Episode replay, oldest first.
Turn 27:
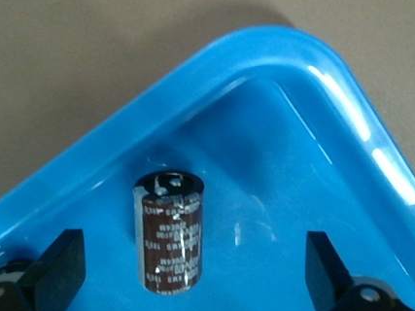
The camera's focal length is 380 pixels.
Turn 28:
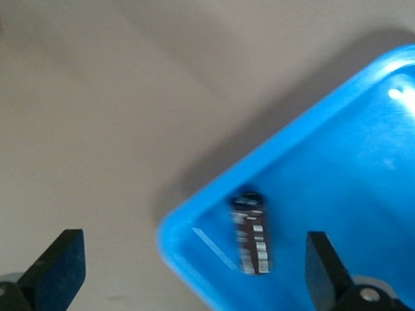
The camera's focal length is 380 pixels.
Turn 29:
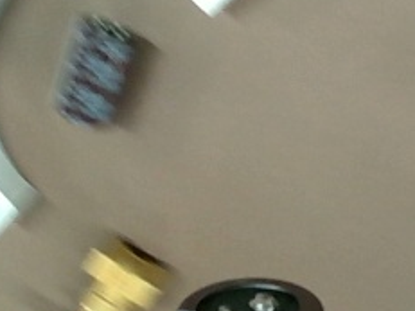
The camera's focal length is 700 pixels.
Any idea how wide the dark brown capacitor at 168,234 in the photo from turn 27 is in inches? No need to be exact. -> 1
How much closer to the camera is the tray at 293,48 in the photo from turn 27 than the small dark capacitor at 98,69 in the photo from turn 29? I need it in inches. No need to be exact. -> 8
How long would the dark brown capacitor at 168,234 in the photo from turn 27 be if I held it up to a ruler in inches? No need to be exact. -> 2
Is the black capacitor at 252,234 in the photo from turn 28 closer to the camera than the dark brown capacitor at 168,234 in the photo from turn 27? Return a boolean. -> False
